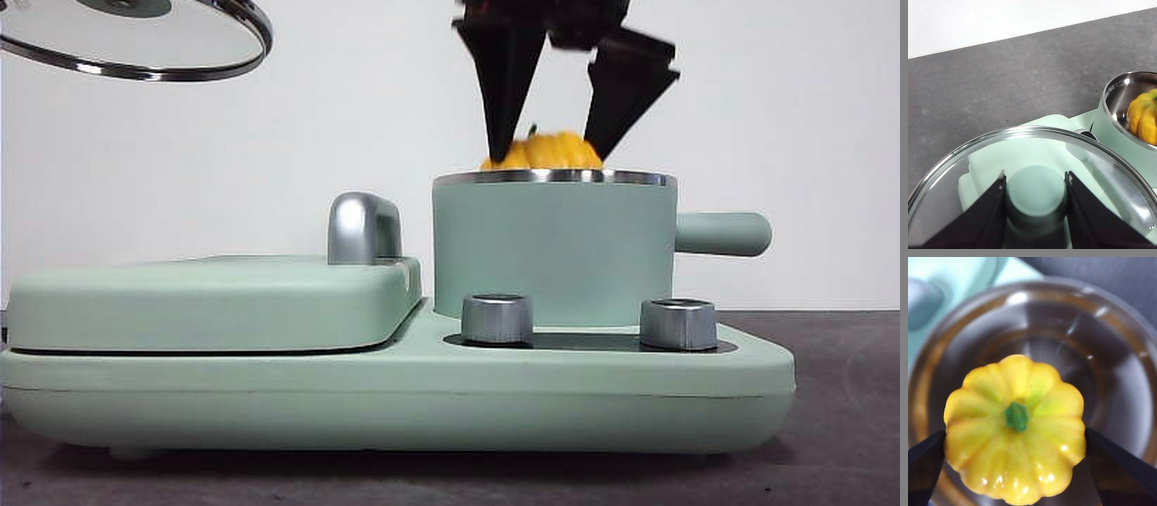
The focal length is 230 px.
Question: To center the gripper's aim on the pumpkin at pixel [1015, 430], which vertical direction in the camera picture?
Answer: up

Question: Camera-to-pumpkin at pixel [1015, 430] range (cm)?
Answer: 10.3 centimeters

